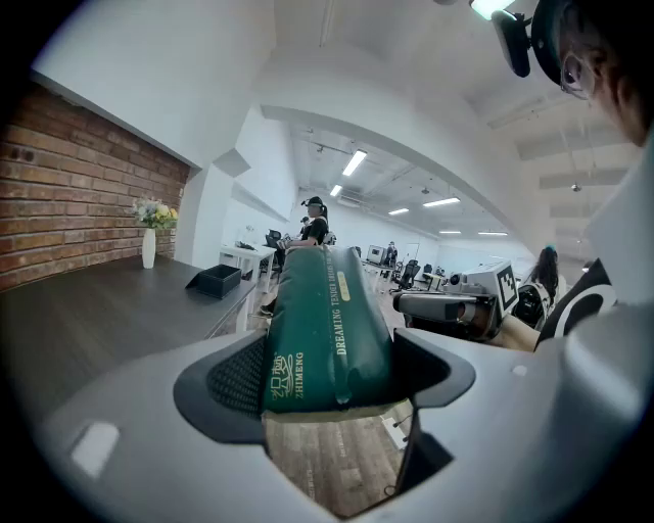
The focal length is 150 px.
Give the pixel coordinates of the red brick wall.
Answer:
[73,215]

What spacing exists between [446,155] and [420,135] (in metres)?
0.356

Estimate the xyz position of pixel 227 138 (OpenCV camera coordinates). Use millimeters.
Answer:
(-751, -902, 846)

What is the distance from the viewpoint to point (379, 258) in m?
3.933

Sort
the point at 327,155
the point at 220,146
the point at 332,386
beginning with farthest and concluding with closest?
1. the point at 327,155
2. the point at 220,146
3. the point at 332,386

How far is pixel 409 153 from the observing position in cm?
121.8

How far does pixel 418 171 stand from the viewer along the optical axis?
9.832 ft

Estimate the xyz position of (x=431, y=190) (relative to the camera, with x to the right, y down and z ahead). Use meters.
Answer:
(2.844, -1.910, 3.591)

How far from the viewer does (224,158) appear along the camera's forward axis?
3.011ft

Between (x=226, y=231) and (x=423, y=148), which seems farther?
(x=226, y=231)

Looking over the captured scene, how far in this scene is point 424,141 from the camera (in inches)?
45.33

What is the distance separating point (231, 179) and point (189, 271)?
0.973 m

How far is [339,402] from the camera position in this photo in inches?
2.64

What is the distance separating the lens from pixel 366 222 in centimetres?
518.6

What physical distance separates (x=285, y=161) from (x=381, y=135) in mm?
2507

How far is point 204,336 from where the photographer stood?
34.3 centimetres

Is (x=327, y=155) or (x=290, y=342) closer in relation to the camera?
(x=290, y=342)

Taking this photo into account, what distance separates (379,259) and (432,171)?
9.109ft
